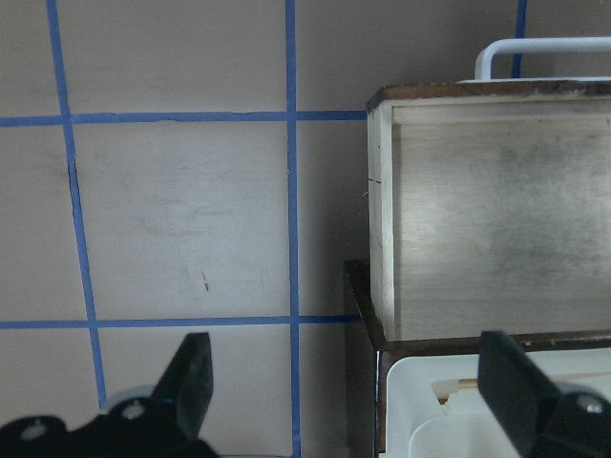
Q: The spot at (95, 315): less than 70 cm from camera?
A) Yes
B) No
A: A) Yes
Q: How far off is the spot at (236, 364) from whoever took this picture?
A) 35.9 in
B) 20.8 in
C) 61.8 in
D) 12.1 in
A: B) 20.8 in
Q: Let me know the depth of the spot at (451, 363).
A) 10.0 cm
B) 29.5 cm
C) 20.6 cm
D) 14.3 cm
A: B) 29.5 cm
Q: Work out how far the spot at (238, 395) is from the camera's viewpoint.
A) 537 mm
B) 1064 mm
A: A) 537 mm
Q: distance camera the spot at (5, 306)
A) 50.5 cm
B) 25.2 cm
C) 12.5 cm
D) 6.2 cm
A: A) 50.5 cm
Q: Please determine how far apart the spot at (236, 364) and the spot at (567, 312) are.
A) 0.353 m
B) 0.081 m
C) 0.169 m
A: A) 0.353 m
